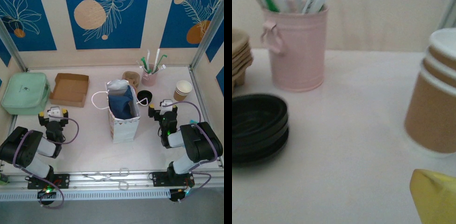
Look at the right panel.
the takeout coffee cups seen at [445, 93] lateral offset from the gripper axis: 10.6cm right
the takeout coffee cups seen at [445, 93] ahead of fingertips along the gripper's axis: 7.8cm
